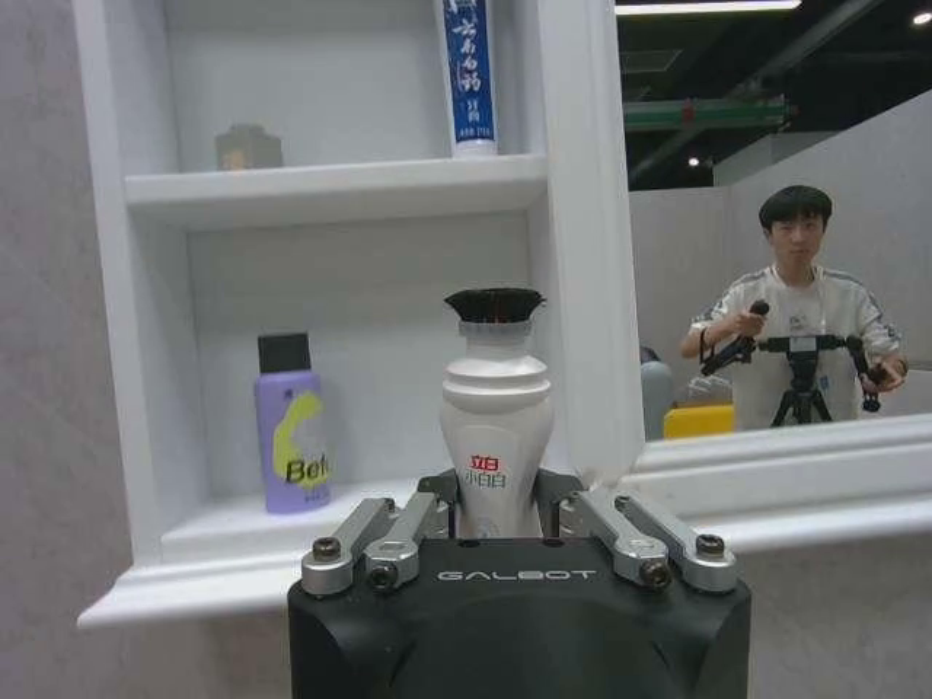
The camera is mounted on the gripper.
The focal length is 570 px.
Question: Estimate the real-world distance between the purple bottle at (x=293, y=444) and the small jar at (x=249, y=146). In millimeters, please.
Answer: 204

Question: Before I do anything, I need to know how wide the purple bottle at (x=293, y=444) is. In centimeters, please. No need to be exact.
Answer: 4

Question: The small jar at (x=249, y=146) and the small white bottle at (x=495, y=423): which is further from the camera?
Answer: small jar

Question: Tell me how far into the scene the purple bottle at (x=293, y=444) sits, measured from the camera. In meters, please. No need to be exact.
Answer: 0.38

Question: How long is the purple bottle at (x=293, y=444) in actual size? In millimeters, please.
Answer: 117

